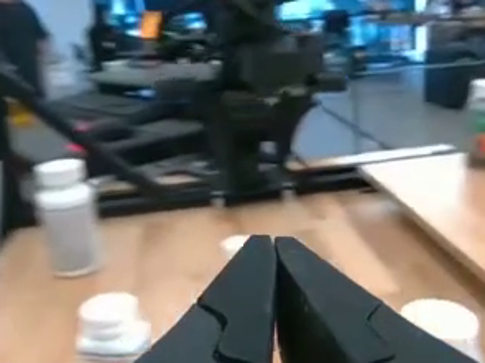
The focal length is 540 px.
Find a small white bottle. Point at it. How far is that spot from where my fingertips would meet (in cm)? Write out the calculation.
Where the fingertips would meet: at (277, 255), depth ≈ 10.9 cm
Small white bottle: at (68, 212), depth ≈ 60.3 cm
Ahead = object depth − fingertip depth = 60.3 − 10.9 = 49.4 cm
Right of the fingertips ≈ -18.9 cm
Down from the fingertips ≈ 3.6 cm
Total distance = √(ahead² + right² + down²) = √(49.4² + (-18.9)² + 3.6²) = 53.0 cm
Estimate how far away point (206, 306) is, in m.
0.074
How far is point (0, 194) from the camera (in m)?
0.778
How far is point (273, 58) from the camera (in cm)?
46.7
